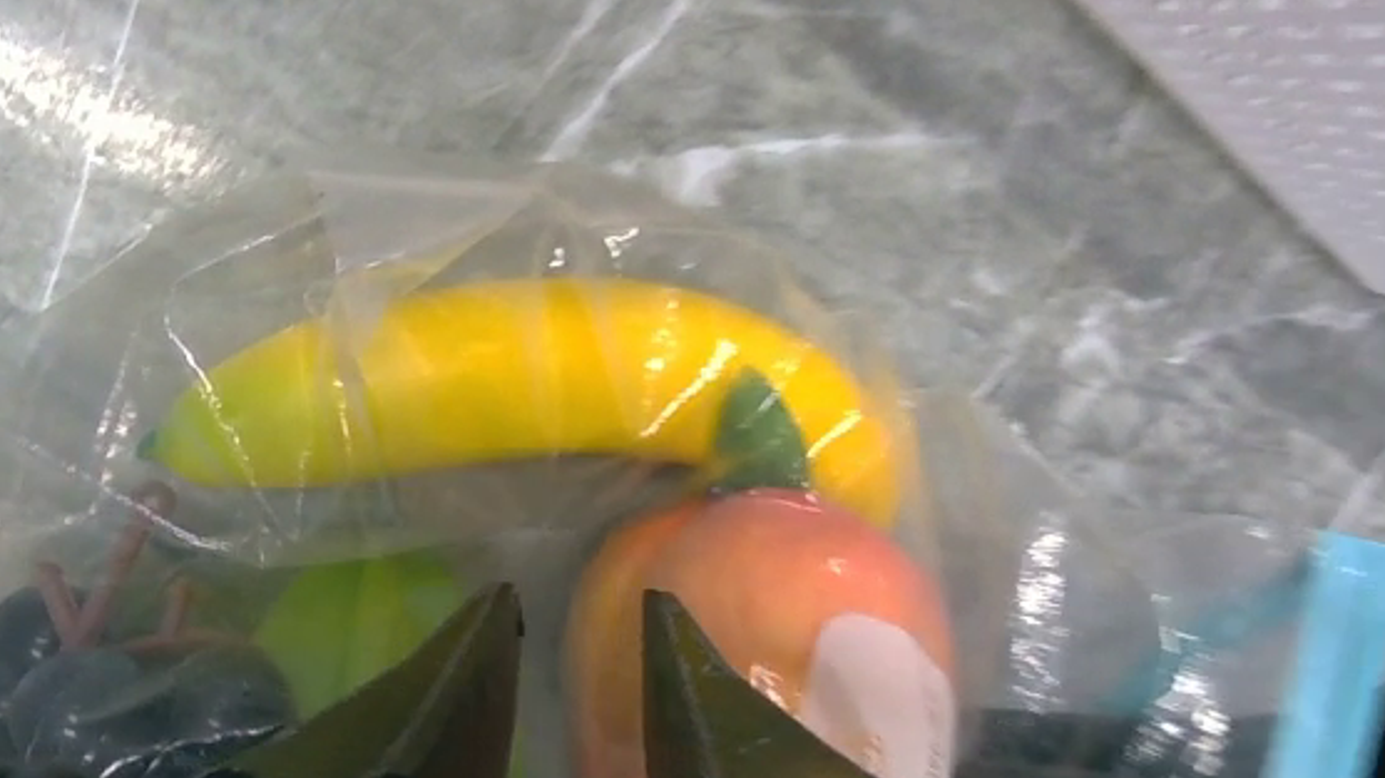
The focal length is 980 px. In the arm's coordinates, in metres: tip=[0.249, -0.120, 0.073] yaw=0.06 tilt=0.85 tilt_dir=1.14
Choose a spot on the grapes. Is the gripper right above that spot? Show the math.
Grapes: pixel (88, 682)
Where the gripper would land: (497, 562)
Gap right in the image ≈ -0.068 m
Gap up in the image ≈ -0.015 m
Image right, in the arm's axes = (cos(yaw), sin(yaw)) = (cos(0.06), sin(0.06)) = (0.998, 0.060)
Image up, in the arm's axes = (-sin(yaw), cos(yaw)) = (-0.060, 0.998)
Move = gap right · image right + gap up · image up = -0.068 · (0.998, 0.060) + (-0.015) · (-0.060, 0.998) = (-0.067, -0.019) m
Goal = tip + move = (0.249, -0.120) + (-0.067, -0.019) = (0.182, -0.139) m
Distance to move = √((-0.067)² + (-0.019)²) = 0.070 m
Lined up (within 0.02 m)? 0.070 ≥ 0.02, so no
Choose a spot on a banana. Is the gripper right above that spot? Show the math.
Banana: pixel (523, 369)
Where the gripper would land: (497, 562)
Gap right in the image ≈ 0.002 m
Gap up in the image ≈ 0.036 m
Image right, in the arm's axes = (cos(yaw), sin(yaw)) = (cos(0.06), sin(0.06)) = (0.998, 0.060)
Image up, in the arm's axes = (-sin(yaw), cos(yaw)) = (-0.060, 0.998)
Move = gap right · image right + gap up · image up = 0.002 · (0.998, 0.060) + 0.036 · (-0.060, 0.998) = (0.000, 0.036) m
Goal = tip + move = (0.249, -0.120) + (0.000, 0.036) = (0.249, -0.084) m
Distance to move = √(0.000² + 0.036²) = 0.036 m
Lined up (within 0.02 m)? 0.036 ≥ 0.02, so no
